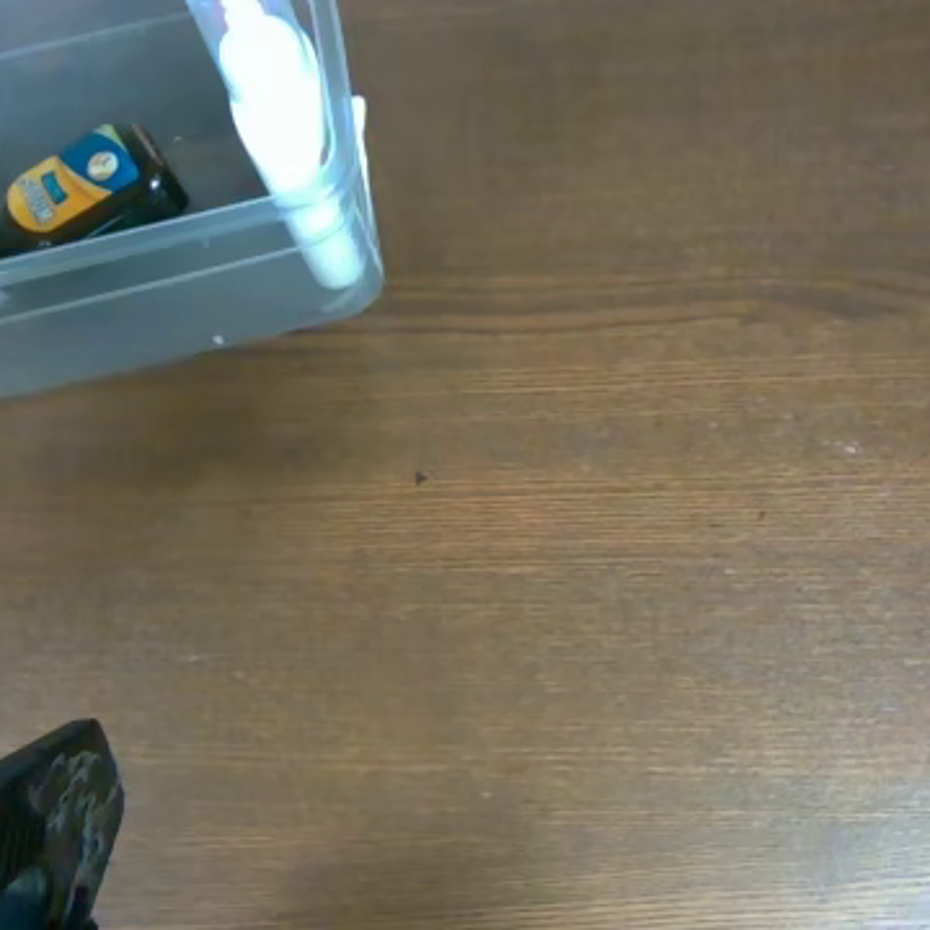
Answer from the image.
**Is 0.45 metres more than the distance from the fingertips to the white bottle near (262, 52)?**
yes

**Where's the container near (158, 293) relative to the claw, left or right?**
left

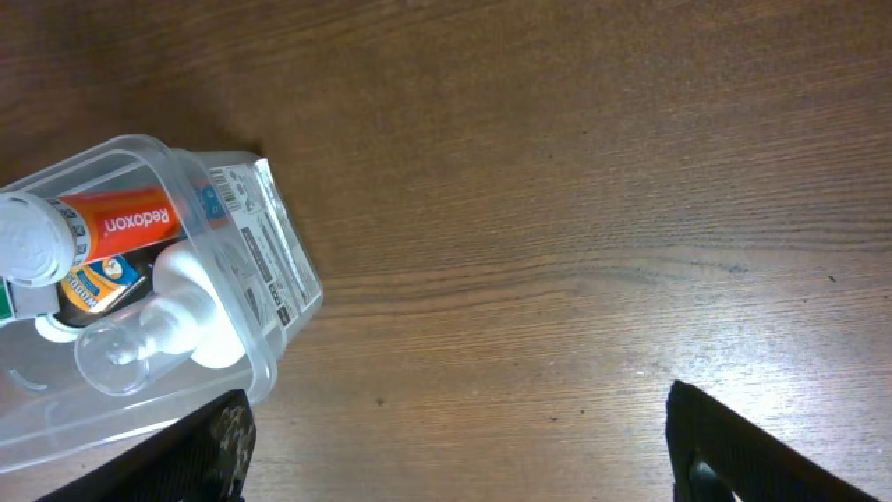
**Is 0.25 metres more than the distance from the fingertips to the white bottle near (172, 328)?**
yes

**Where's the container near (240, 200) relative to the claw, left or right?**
left

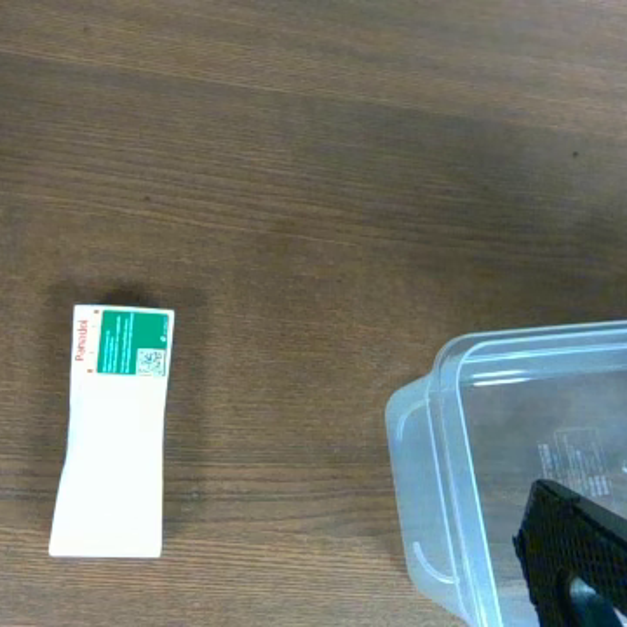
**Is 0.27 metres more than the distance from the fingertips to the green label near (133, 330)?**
yes

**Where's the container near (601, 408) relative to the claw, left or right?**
right

